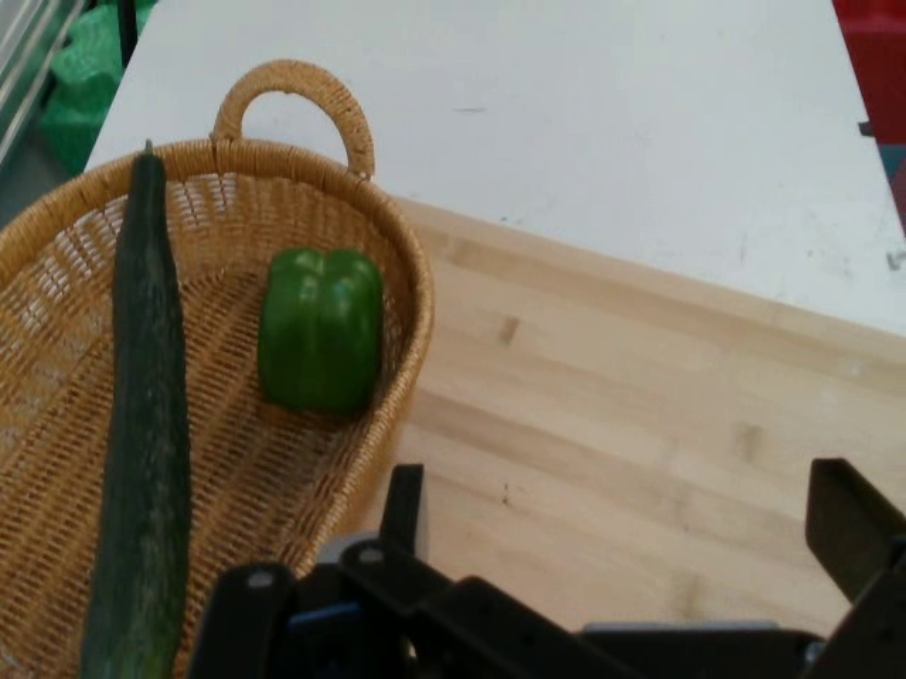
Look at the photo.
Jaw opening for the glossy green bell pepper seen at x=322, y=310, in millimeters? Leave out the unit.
65

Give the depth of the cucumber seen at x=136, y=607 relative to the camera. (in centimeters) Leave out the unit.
35

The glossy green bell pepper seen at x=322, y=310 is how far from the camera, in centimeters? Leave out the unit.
44

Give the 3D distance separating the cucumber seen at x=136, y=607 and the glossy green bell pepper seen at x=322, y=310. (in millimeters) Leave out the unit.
166

